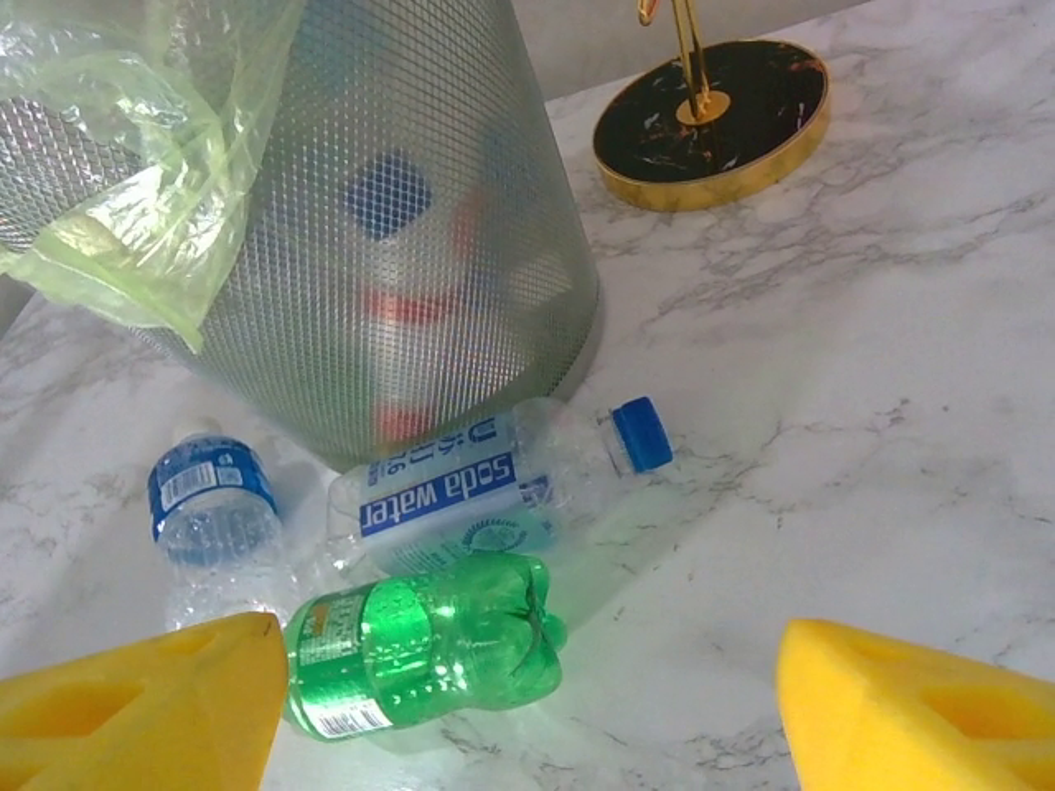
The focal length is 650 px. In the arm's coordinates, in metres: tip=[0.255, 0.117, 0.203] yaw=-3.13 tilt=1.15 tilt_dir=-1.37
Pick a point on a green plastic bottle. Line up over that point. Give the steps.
Green plastic bottle: pixel (421, 640)
Going straight down, the gripper lands: below the image
Offset right in the image ≈ -0.100 m
Offset up in the image ≈ 0.055 m
Image right, in the arm's axes = (cos(yaw), sin(yaw)) = (cos(-3.13), sin(-3.13)) = (-1.000, -0.012)
Image up, in the arm's axes = (-sin(yaw), cos(yaw)) = (0.012, -1.000)
Move = offset right × image right + offset up × image up = -0.100 × (-1.000, -0.012) + 0.055 × (0.012, -1.000) = (0.101, -0.054) m
New position = tip + move = (0.255, 0.117) + (0.101, -0.054) = (0.356, 0.063) m
Distance to move = √(0.101² + (-0.054)²) = 0.115 m
Lined up before the move (within 0.02 m)? 0.115 ≥ 0.02, so no
